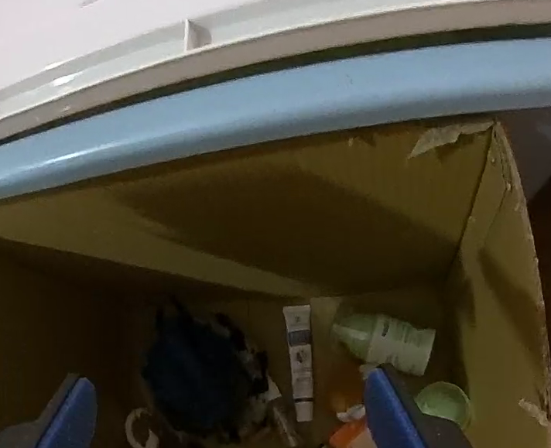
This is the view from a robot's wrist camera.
Operator: depth check: the point at 535,88 beyond the point at 19,133? (Y/N)
Robot: N
Operator: Is it the point at 197,363 or the point at 410,89 that's closer to the camera?
Robot: point at 410,89
Operator: How much distance separates the camera from the point at 478,18 in centimeters? Number only.
Robot: 14.6
